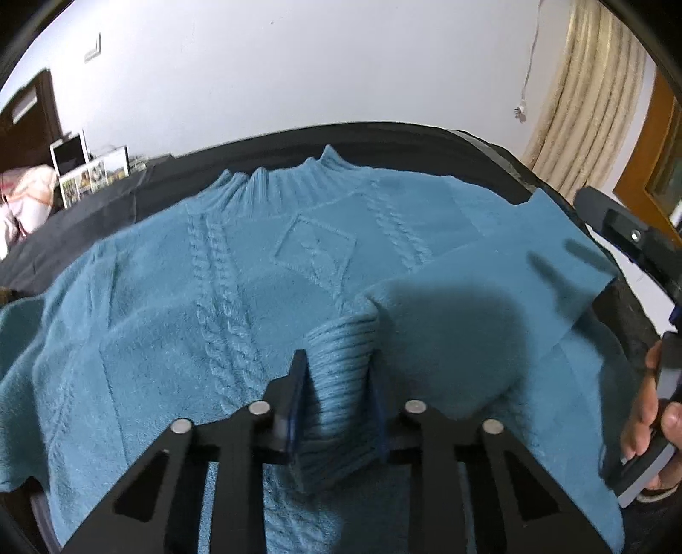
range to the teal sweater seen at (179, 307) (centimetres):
13.6
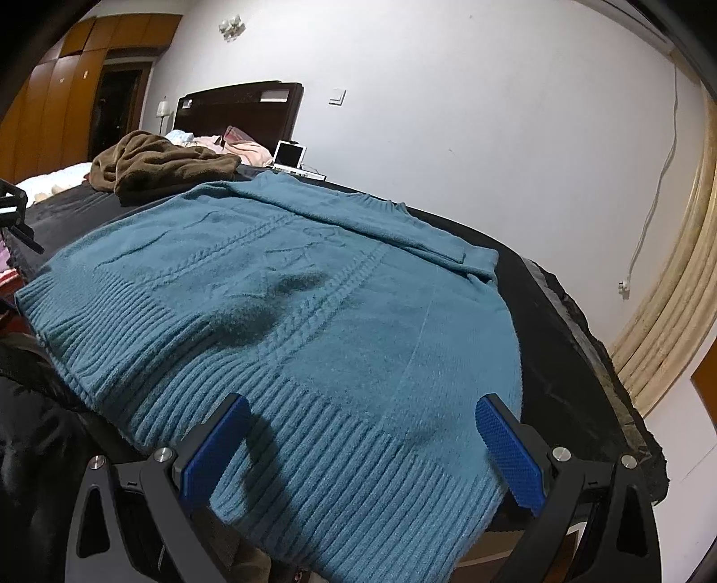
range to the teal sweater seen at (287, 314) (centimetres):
18.8
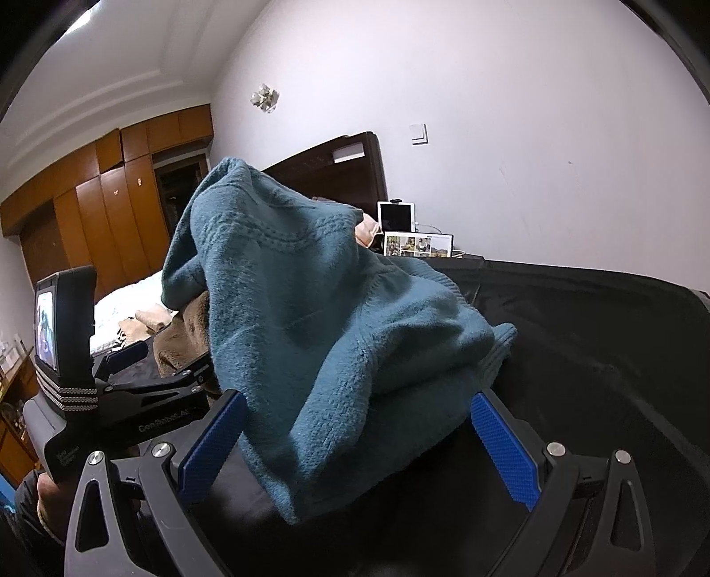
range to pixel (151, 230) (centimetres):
237.6
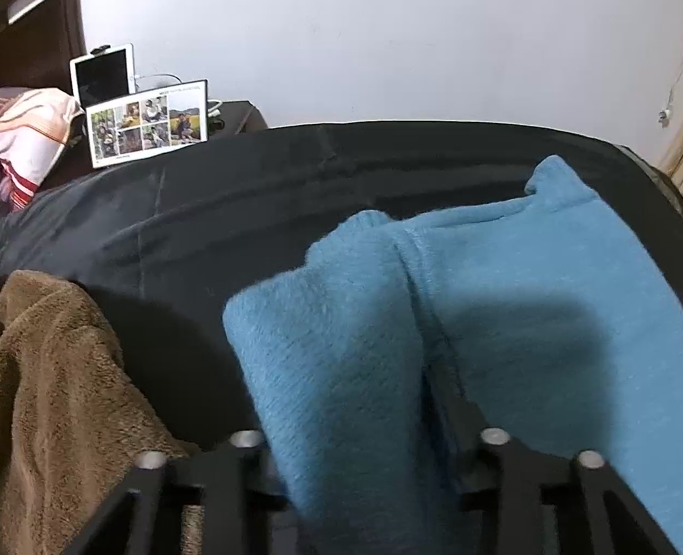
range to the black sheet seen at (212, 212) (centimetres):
21.2
